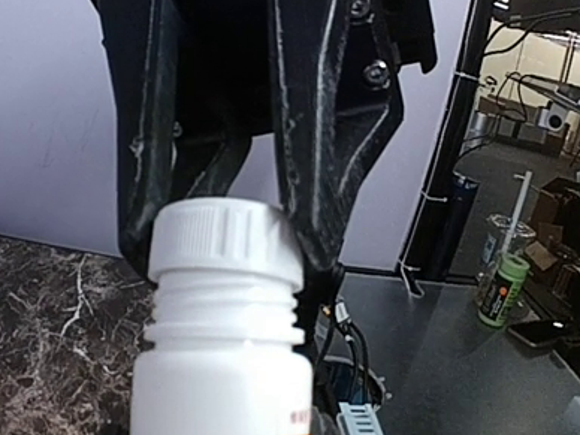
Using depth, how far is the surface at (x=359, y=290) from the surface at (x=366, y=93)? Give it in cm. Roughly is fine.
Best guess: 69 centimeters.

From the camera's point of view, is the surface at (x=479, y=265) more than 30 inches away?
yes

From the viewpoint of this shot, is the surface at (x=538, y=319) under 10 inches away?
no

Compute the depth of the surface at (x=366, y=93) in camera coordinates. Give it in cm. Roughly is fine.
That's 13 centimeters.

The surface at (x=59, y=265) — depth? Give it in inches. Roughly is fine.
The depth is 26 inches.

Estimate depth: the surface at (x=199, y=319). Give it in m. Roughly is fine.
Approximately 0.08 meters.

